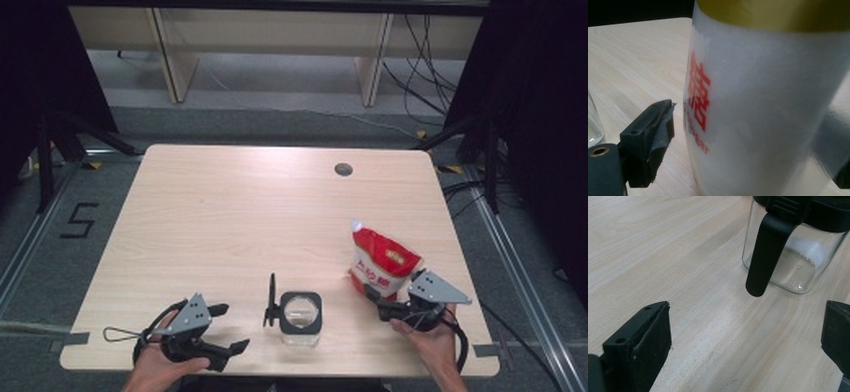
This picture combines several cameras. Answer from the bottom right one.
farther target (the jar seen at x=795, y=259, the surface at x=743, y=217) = the surface at x=743, y=217
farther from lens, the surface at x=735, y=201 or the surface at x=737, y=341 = the surface at x=735, y=201
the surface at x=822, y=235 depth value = 133 millimeters
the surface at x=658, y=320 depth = 82 millimeters
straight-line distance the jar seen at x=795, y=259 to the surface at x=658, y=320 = 117 millimeters
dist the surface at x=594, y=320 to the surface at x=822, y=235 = 173 millimeters
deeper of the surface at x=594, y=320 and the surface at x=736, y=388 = the surface at x=594, y=320
